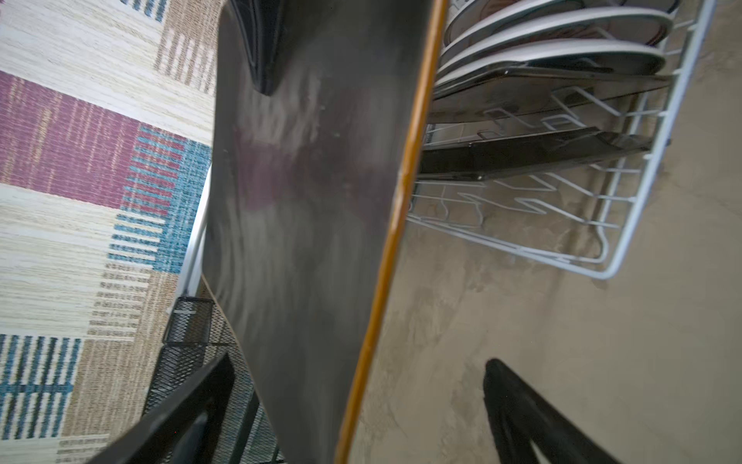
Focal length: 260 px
toward the plate @ (632, 24), the camera-relative depth direction for the dish rack @ (562, 218): closer
to line up with the gripper, the plate @ (632, 24) should go in the frame to the left.
Looking at the dish rack @ (562, 218), you'd find the gripper off to the left in this shot.
The vertical direction in the picture that takes the dish rack @ (562, 218) to the plate @ (632, 24) is up.
